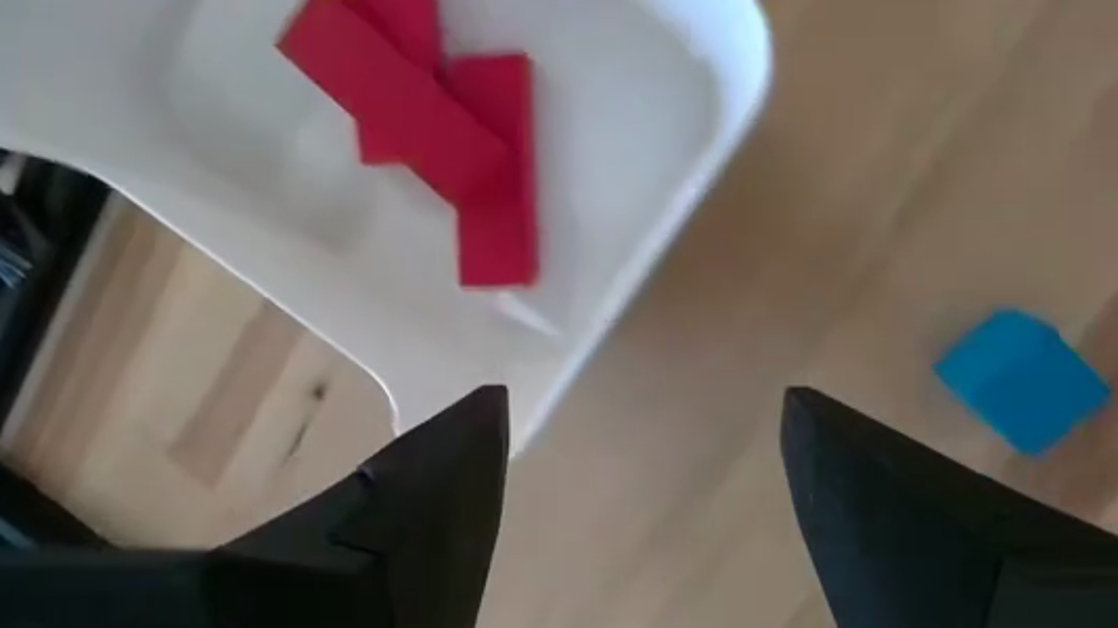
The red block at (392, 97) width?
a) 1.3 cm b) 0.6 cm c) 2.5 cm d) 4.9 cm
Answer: c) 2.5 cm
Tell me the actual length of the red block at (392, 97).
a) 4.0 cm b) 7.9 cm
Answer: b) 7.9 cm
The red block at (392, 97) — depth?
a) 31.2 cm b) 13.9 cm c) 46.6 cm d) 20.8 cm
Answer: d) 20.8 cm
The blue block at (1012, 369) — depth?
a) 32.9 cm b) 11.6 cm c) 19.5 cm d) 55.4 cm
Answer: c) 19.5 cm
